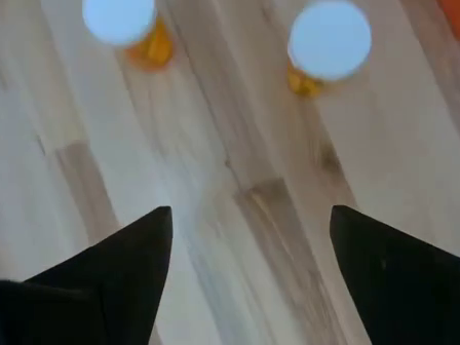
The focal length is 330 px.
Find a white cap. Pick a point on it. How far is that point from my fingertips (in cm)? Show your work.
Where the fingertips would meet: pixel (255, 221), depth ≈ 11.0 cm
White cap: pixel (330, 42), depth ≈ 18.7 cm
Ahead = object depth - fingertip depth = 18.7 - 11.0 = 7.7 cm
Right of the fingertips ≈ 4.9 cm
Down from the fingertips ≈ -8.7 cm
Straight-line distance = √(ahead² + right² + down²) = √(7.7² + 4.9² + (-8.7)²) = 12.6 cm
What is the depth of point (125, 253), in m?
0.072
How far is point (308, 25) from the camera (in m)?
0.188
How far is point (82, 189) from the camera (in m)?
0.262
